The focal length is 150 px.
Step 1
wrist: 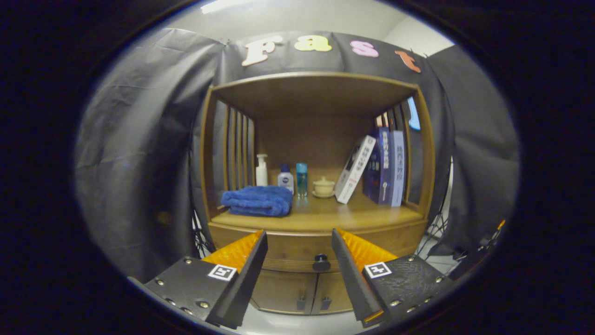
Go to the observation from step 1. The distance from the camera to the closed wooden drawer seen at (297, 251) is 28.1 cm.
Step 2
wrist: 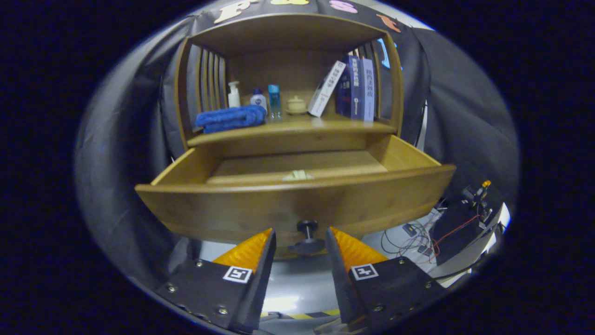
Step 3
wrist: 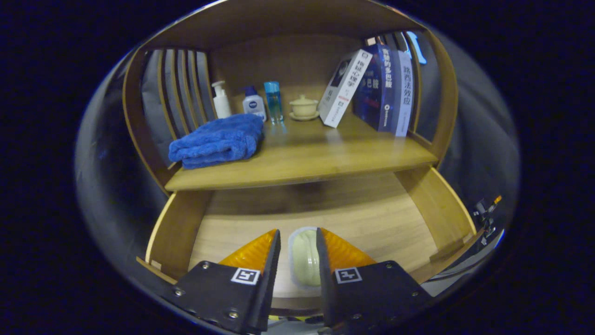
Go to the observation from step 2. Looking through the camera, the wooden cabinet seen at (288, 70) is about 49.6 cm away.
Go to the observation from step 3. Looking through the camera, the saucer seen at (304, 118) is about 37.6 cm away.
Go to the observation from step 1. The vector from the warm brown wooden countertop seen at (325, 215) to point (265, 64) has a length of 99.2 cm.
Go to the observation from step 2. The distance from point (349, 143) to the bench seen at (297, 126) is 21.3 cm.
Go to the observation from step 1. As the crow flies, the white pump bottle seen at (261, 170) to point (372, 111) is 50.6 cm.
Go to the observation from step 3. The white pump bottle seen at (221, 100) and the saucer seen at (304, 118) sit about 24.9 cm from each other.
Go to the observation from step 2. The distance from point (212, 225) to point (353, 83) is 52.8 cm.
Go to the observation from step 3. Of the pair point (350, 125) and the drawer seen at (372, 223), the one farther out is point (350, 125).
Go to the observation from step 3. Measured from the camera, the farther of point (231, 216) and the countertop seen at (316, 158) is point (231, 216).
